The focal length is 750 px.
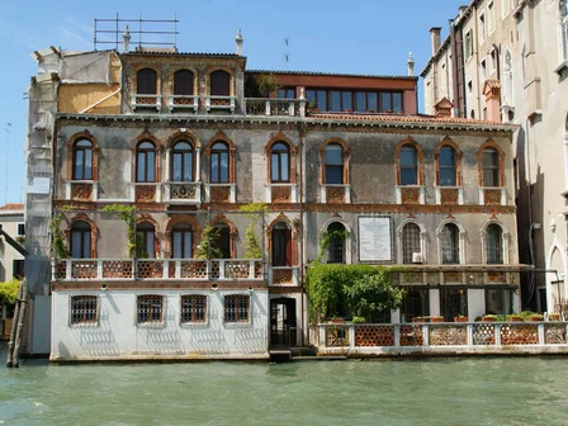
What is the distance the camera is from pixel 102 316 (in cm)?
2602

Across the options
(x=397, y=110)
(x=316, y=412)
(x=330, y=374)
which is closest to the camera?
(x=316, y=412)

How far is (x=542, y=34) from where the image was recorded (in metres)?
30.9

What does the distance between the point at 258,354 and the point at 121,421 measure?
1039cm

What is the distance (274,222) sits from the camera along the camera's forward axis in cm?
2910

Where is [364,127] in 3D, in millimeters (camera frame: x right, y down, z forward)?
(3178, -3385, 29997)

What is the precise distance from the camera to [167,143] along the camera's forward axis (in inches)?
1134

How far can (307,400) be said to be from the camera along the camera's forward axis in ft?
61.9

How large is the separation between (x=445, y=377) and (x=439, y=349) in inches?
179

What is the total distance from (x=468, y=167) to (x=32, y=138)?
17.6 meters

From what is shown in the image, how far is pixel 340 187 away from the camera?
29.7 metres

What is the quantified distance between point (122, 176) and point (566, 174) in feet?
54.9

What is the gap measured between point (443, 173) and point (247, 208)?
813 cm

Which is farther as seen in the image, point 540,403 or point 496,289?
point 496,289

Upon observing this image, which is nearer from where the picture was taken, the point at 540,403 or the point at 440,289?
the point at 540,403

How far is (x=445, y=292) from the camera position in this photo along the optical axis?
29779 millimetres

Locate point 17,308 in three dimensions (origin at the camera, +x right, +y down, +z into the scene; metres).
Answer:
(-9.50, 3.41, 26.51)

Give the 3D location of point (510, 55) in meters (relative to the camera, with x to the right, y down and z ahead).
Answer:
(9.94, -6.94, 33.62)

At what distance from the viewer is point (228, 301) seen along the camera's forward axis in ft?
88.1

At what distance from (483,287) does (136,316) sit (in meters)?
13.3

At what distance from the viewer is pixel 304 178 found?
96.7ft

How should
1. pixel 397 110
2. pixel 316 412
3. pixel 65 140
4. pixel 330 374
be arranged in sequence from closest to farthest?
pixel 316 412, pixel 330 374, pixel 65 140, pixel 397 110
